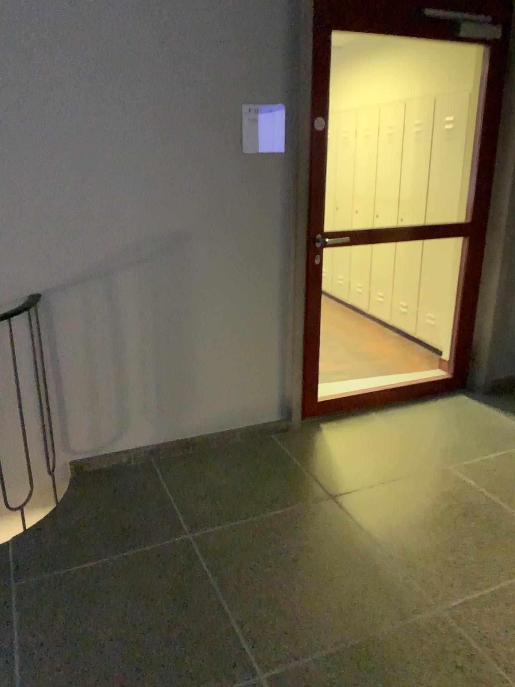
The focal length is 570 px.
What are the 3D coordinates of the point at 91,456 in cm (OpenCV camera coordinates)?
(-82, 60, 283)

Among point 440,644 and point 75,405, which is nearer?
point 440,644

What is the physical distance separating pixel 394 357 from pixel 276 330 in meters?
1.65

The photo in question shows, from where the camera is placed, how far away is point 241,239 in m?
2.80

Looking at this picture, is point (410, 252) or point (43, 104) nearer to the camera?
point (43, 104)

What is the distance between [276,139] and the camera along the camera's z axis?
272 cm

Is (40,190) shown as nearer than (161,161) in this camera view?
Yes

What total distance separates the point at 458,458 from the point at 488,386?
95 cm

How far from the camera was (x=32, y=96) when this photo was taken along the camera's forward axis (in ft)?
7.45

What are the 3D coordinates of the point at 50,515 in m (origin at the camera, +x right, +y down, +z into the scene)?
(-0.90, 0.78, 2.47)

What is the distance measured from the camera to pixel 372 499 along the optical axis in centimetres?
256

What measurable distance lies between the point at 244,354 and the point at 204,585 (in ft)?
4.07

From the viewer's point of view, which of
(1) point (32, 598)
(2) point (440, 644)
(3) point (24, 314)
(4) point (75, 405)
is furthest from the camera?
(4) point (75, 405)

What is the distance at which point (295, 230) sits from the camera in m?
2.87

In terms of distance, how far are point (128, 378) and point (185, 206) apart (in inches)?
34.3

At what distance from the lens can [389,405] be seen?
138 inches

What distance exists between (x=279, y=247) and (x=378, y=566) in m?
1.57

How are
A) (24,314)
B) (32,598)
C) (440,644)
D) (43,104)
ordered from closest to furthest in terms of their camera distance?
1. (440,644)
2. (32,598)
3. (43,104)
4. (24,314)

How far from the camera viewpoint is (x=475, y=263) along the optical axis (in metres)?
3.46

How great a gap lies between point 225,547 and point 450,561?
87 cm

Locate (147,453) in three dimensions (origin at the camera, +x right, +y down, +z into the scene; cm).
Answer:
(-56, 61, 294)

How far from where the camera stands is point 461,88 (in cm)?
385

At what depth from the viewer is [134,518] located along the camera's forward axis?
244 cm
